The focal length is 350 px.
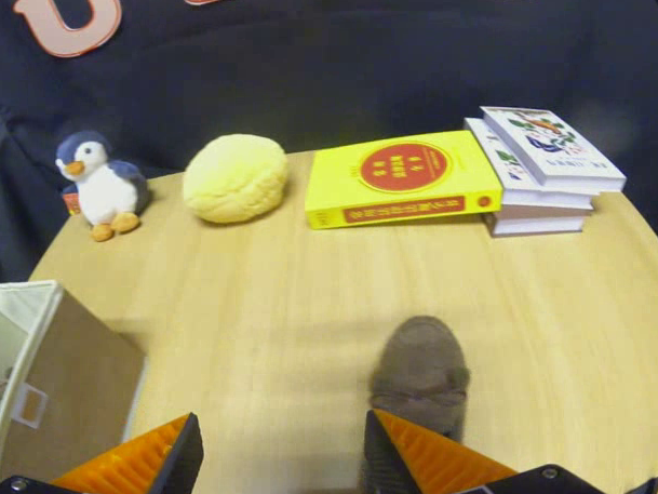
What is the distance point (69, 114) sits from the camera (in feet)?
2.229

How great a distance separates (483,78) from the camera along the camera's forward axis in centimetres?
55.9

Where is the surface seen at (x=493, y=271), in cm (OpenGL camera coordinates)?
(20.0, -3.0, -39.8)

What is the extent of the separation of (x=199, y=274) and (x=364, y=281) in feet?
0.745

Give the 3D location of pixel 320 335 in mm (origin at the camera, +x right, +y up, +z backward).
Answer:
(-8, -109, -371)

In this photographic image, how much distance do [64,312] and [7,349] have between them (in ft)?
0.676

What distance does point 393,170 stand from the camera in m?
0.483

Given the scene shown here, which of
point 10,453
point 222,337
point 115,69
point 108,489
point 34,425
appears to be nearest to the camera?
point 108,489

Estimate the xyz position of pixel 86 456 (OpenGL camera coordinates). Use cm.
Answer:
(-22.5, -22.9, -22.1)

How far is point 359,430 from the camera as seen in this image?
0.931 feet

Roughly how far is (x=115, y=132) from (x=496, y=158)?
83.3cm

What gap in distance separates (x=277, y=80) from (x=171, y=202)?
1.119 feet

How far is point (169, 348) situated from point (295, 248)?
221 mm

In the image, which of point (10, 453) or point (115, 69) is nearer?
point (10, 453)

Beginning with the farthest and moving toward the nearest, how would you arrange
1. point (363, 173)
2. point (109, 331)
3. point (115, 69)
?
point (115, 69) > point (363, 173) > point (109, 331)

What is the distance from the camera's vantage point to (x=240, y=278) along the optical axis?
45.0 cm

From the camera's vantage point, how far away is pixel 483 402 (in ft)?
0.928

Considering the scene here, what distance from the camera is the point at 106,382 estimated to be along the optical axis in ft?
0.936

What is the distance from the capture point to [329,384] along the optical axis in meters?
0.326

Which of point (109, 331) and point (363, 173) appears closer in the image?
point (109, 331)

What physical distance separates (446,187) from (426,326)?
0.711 ft

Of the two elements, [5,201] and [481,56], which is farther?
[5,201]

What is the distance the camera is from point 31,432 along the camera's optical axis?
0.549 ft
